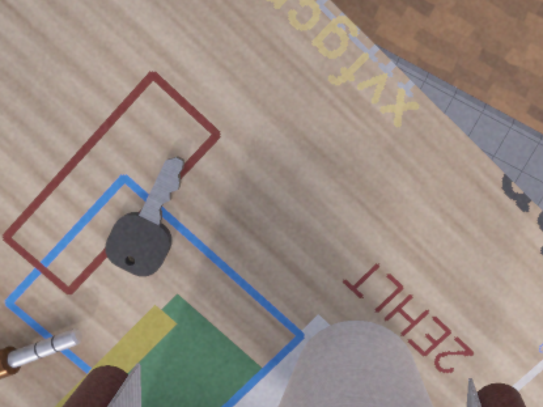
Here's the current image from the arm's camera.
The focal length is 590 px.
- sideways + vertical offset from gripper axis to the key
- Left by 0.066 metres; up by 0.025 metres
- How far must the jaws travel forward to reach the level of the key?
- Approximately 0.070 metres
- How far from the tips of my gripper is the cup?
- Approximately 0.019 metres
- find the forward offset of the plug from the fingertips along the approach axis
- Approximately 0.065 metres
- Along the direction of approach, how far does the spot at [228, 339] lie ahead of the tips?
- Approximately 0.074 metres
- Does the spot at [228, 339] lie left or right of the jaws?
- Left
